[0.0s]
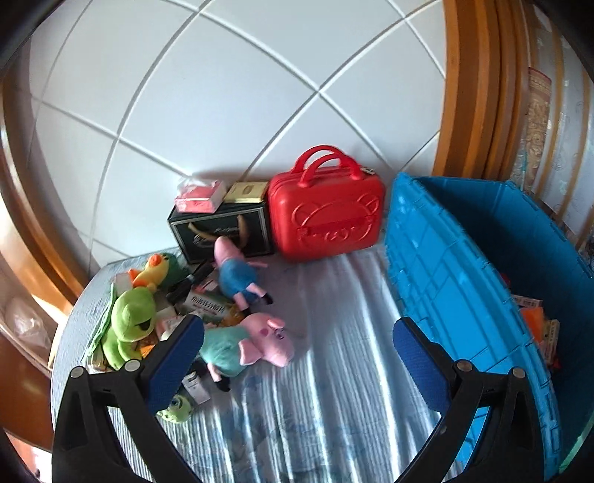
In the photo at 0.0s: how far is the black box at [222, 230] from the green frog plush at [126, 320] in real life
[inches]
13.5 inches

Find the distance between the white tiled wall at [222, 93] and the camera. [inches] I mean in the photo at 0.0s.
18.5 inches

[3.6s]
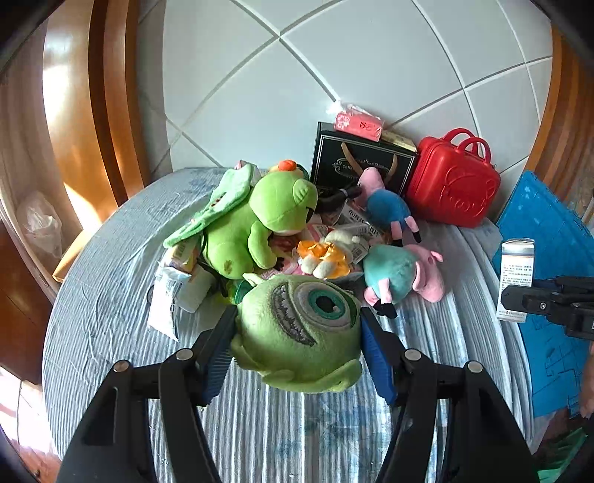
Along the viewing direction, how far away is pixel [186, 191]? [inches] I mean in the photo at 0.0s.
20.8 inches

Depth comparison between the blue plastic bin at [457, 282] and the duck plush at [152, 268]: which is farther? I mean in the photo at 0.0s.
The duck plush

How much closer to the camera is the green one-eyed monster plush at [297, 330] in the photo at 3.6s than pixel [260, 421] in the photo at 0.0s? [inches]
10.1 inches

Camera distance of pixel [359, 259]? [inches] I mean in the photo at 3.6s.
14.7 inches

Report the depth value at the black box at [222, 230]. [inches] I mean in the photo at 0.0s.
23.4 inches

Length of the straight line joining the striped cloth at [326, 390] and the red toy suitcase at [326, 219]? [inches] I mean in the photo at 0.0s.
15.3 inches

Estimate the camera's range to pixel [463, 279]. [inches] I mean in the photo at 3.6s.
17.8 inches

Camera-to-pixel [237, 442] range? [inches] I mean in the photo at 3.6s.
8.4 inches

